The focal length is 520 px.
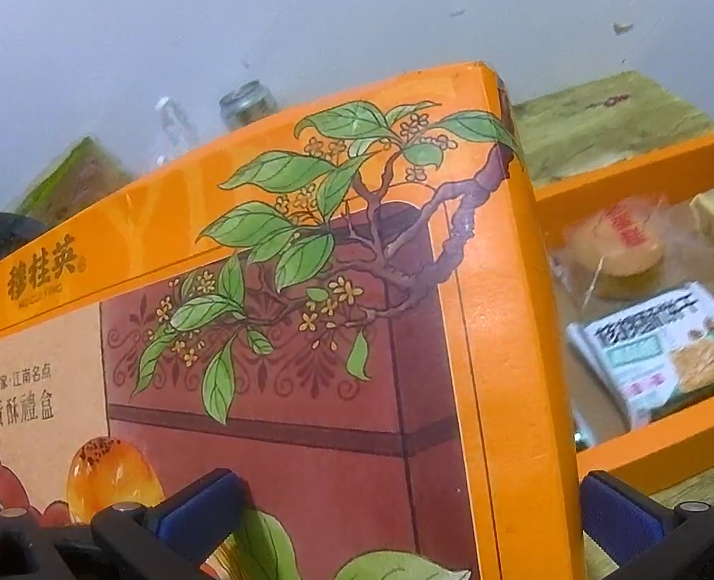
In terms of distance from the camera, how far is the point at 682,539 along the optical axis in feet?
0.21

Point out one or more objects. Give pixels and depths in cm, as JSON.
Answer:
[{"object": "round pastry", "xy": [617, 239], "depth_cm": 32.8}, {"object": "green-white packet", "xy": [666, 347], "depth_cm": 26.9}]

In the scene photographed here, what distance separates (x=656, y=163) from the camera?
36.8cm

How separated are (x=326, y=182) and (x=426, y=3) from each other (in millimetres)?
521

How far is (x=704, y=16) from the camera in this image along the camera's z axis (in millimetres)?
550

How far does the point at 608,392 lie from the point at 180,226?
0.25 m

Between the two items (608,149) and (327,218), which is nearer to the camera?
(327,218)

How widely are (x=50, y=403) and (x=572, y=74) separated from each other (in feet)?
2.22

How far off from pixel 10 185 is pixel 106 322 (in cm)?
63.4

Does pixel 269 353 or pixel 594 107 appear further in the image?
pixel 594 107

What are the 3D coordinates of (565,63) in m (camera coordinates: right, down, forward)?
(0.261, -0.302, 0.605)

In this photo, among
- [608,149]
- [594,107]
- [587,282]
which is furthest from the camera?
[594,107]

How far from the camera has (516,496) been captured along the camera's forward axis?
104mm

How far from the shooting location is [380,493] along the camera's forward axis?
4.54 inches

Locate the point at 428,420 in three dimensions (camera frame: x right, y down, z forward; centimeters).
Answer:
(1.6, 2.9, 11.6)

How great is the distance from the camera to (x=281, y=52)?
0.58m

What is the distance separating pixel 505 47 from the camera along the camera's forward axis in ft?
1.94

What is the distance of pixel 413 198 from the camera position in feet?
0.43
